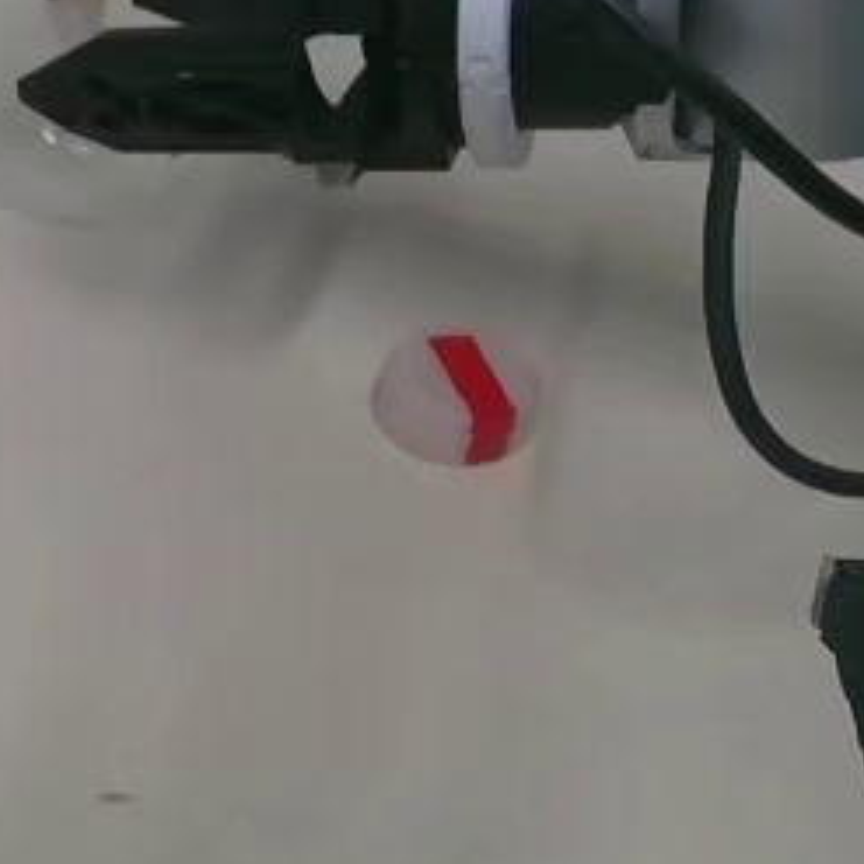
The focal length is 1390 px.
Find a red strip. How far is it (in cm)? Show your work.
Position in the image: (459, 358)
Endpoints: (461, 335), (497, 456)
Size in pixels = sqrt((497 - 461)**2 + (456 - 335)**2) = 126 px
True size ~ 2.9 cm
Distance from the camera = focal length * true size / size in pixels = 1390 * 2.9 / 126 = 32.0 cm
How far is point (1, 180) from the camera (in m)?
0.39
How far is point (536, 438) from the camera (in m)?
0.33
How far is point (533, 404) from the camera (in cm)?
33.9
